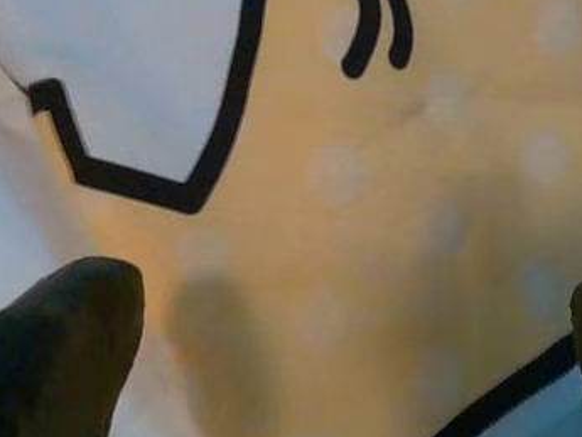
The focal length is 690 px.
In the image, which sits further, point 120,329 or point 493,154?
point 493,154

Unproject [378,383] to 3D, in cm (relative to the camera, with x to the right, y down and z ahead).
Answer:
(1.7, 3.1, 12.8)

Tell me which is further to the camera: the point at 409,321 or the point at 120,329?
the point at 409,321

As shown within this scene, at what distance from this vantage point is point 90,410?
0.273 ft

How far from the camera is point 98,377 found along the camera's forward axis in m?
0.09

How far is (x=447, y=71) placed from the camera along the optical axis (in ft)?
0.44

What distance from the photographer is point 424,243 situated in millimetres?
131

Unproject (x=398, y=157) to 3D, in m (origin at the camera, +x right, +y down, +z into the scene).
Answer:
(0.021, -0.012, 0.131)

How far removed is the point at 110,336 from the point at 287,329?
42mm

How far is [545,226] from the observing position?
139mm

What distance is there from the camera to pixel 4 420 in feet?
0.21

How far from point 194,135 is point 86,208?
2.6 cm

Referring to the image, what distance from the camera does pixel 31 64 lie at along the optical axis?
140 millimetres

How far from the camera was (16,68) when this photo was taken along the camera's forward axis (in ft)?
0.47

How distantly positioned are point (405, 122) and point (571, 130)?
0.04 metres

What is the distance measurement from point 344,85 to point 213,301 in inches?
1.90

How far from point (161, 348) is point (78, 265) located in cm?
3.3

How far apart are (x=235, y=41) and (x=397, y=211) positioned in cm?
4.6

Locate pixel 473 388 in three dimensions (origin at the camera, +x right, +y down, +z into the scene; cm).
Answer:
(3.6, 3.4, 13.4)

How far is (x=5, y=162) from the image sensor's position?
0.476 feet

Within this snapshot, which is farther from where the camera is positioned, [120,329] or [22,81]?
[22,81]
